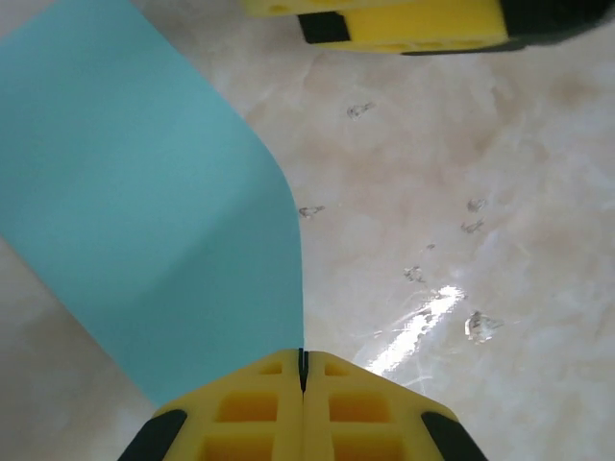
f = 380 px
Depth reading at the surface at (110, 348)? About 14.5 cm.
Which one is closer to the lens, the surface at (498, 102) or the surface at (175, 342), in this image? Closer: the surface at (175, 342)
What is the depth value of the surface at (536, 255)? Roughly 18.3 cm from the viewpoint.
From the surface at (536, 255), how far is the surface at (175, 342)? That's roughly 17.1 cm.
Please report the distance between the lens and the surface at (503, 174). Its depth is about 18.4 cm.
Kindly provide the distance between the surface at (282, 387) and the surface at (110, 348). ~10.2 cm
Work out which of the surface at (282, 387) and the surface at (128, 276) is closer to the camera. The surface at (282, 387) is nearer the lens.
